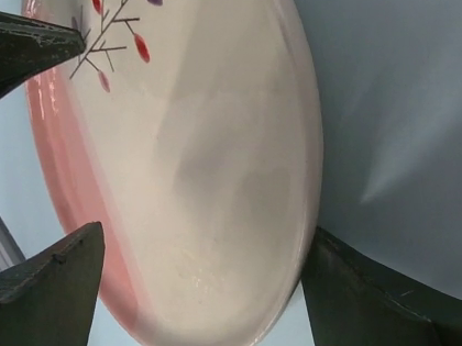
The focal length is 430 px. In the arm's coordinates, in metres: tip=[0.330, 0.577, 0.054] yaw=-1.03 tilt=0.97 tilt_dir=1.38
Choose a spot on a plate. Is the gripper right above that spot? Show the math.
Plate: pixel (198, 133)
Going straight down, the gripper lands at: (232, 216)
Gap right in the picture ≈ -0.017 m
Gap up in the picture ≈ 0.029 m
Picture right, in the arm's axes = (cos(yaw), sin(yaw)) = (cos(-1.03), sin(-1.03)) = (0.515, -0.857)
Picture up, in the arm's axes = (-sin(yaw), cos(yaw)) = (0.857, 0.515)
Move = gap right × picture right + gap up × picture up = -0.017 × (0.515, -0.857) + 0.029 × (0.857, 0.515) = (0.016, 0.030) m
New position = tip + move = (0.330, 0.577) + (0.016, 0.030) = (0.346, 0.607) m
Distance to move = √(0.016² + 0.030²) = 0.034 m
Lined up (within 0.02 m)? 0.034 ≥ 0.02, so no
